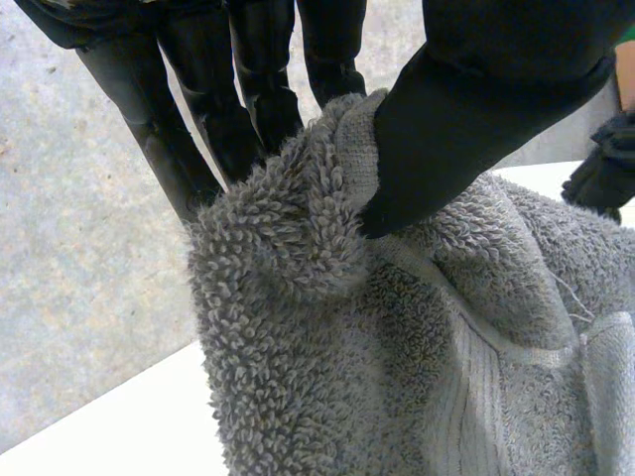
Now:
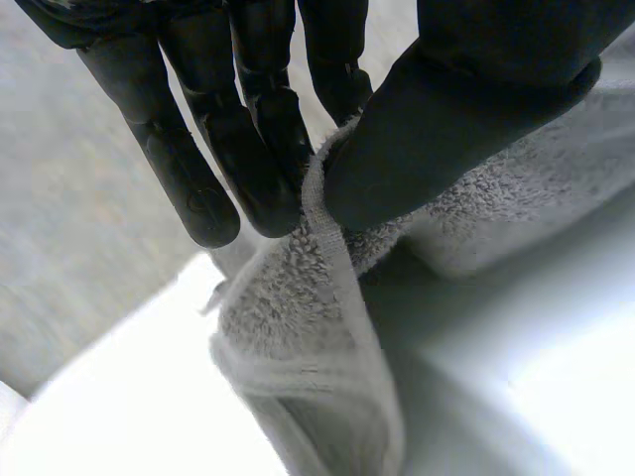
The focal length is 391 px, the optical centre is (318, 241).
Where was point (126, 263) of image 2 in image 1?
[61, 366]
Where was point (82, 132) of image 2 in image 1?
[49, 246]
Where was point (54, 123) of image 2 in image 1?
[24, 236]
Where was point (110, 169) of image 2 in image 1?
[67, 280]
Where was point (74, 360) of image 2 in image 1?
out of view
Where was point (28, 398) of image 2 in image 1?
out of view
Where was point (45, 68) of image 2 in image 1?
[29, 192]
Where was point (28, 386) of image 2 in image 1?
out of view
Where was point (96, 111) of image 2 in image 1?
[66, 230]
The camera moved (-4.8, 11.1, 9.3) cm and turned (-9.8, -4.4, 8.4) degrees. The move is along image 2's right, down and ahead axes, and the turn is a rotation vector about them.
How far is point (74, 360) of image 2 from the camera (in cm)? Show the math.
Same point in image 1: out of view, so can't triangulate
Depth by eye ≈ 57.9 cm
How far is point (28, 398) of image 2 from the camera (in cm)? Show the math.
Same point in image 1: out of view, so can't triangulate
Depth by eye ≈ 55.5 cm
